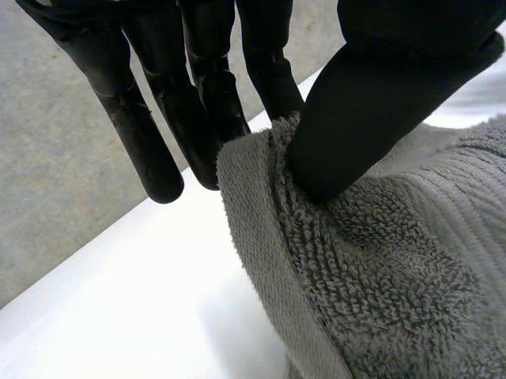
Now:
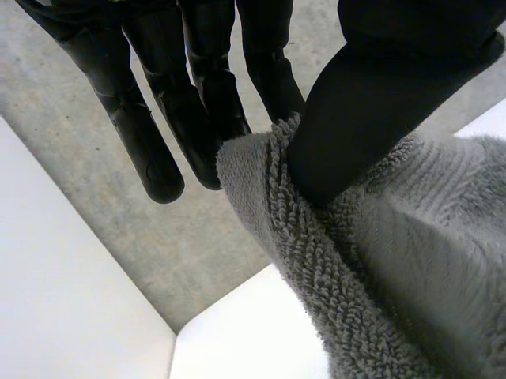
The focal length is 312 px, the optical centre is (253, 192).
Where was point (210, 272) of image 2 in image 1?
[26, 245]
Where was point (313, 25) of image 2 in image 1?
out of view
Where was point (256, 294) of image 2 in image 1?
[86, 265]
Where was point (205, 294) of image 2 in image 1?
[21, 272]
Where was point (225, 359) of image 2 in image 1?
[31, 355]
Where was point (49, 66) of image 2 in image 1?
out of view
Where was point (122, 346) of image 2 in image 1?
out of view
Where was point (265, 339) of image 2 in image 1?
[83, 321]
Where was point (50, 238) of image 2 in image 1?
out of view
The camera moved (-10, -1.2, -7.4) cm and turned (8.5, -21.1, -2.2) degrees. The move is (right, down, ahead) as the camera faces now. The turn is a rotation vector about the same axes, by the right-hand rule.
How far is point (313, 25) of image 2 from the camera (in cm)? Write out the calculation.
Same point in image 1: out of view, so can't triangulate
Estimated depth ≈ 74.7 cm
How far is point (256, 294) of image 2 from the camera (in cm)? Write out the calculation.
Same point in image 1: (86, 265)
Lens distortion: small
Corrected for the turn = (86, 265) rotated by (-8.5, 21.1, 2.2) degrees = (207, 301)
Shift in x = 207 - 256 = -49 px
Pixels from centre = 207 - 253 = -46 px
Depth = (focal length × move right - pixels from centre × move ahead) / shift = (312 × (-10) - (-46) × (-7.4)) / (-49) = (-3120 - 340.4) / (-49) = -3460.4 / (-49) = 70.6 cm
